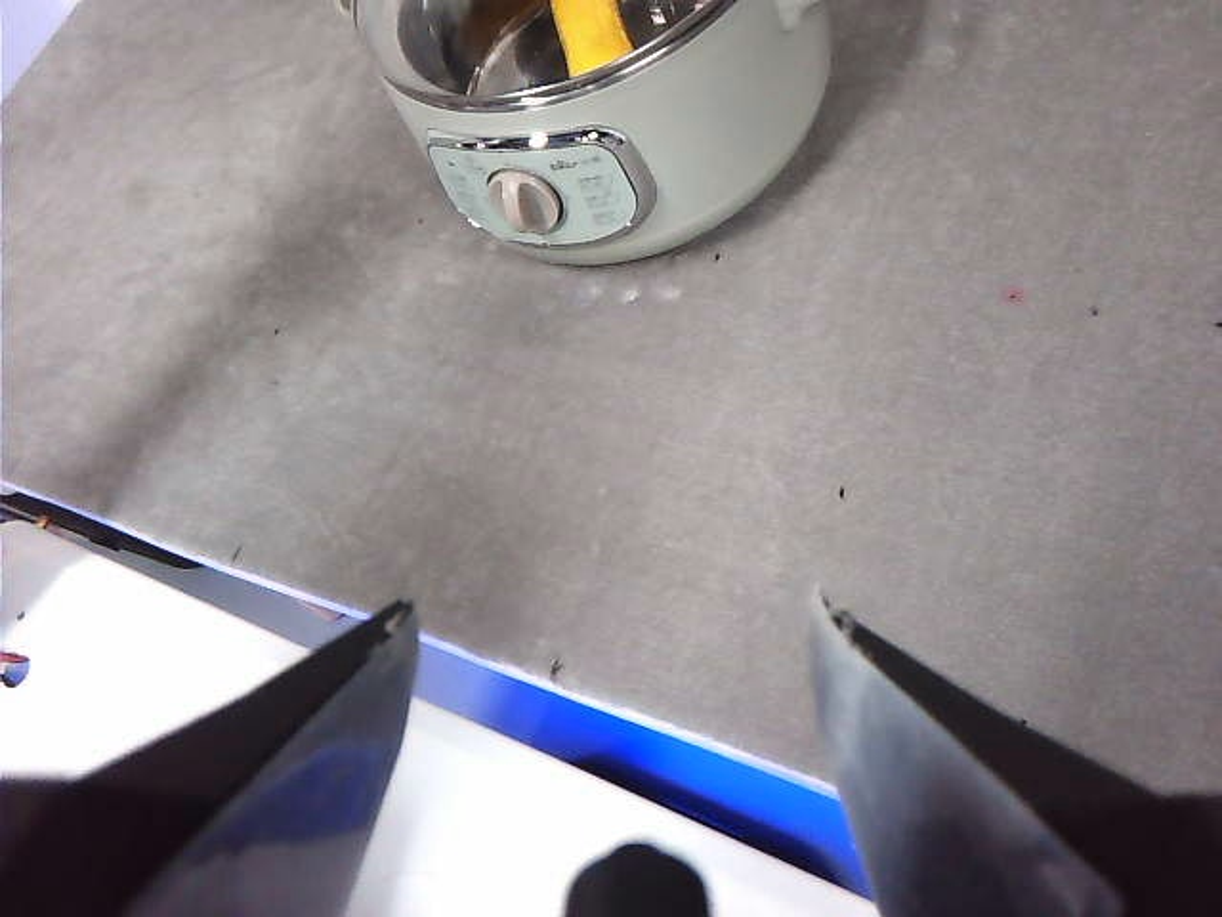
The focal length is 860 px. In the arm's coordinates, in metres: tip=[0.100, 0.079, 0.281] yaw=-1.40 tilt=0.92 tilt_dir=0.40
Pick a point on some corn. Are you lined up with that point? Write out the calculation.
Corn: at (589, 31)
Spot straight below the gripper: (813, 846)
Offset right in the image ≈ -0.072 m
Offset up in the image ≈ 0.404 m
Image right, in the arm's axes = (cos(yaw), sin(yaw)) = (cos(-1.40), sin(-1.40)) = (0.170, -0.985)
Image up, in the arm's axes = (-sin(yaw), cos(yaw)) = (0.985, 0.170)
Move = offset right * image right + offset up * image up = -0.072 * (0.170, -0.985) + 0.404 * (0.985, 0.170) = (0.386, 0.140) m
Target = tip + move = (0.100, 0.079) + (0.386, 0.140) = (0.486, 0.219) m
Distance to move = sqrt(0.386^2 + 0.140^2) = 0.411 m
Lined up (within 0.02 m)? 0.411 >= 0.02, so no
